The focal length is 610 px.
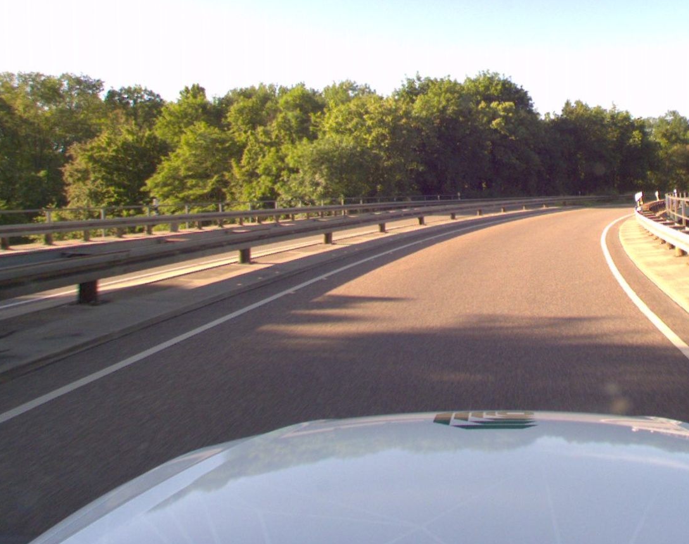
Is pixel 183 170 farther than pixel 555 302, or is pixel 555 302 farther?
pixel 183 170

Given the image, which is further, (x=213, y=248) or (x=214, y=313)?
(x=213, y=248)

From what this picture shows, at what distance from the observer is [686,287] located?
8.11 meters

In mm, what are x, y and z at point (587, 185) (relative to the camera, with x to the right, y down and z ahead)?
(29463, -9975, 69865)

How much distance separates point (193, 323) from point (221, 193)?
166 ft

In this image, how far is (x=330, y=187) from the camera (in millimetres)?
39173

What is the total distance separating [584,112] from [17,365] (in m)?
70.2

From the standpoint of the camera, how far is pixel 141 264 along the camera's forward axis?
28.5 ft

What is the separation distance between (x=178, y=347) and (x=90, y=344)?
0.79 metres

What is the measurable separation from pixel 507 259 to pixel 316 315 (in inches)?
248

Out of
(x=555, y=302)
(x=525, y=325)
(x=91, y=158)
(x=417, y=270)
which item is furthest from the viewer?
(x=91, y=158)

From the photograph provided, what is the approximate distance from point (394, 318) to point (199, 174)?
48.9m

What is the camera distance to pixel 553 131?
65681 mm

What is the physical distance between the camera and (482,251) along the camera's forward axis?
1432 centimetres

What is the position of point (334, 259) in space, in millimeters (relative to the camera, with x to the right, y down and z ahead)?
(-107, -255, 12898)

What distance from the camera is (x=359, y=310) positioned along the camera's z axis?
7882 millimetres

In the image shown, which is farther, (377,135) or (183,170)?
(183,170)

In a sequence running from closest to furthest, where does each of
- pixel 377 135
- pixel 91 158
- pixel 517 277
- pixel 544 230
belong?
pixel 517 277 → pixel 544 230 → pixel 377 135 → pixel 91 158

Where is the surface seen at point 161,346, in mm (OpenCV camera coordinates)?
(-1634, 644, 6465)

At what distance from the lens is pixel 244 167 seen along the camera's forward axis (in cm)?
5782

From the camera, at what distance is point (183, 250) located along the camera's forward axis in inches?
382

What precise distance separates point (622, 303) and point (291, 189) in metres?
33.8

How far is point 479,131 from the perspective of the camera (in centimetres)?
5127
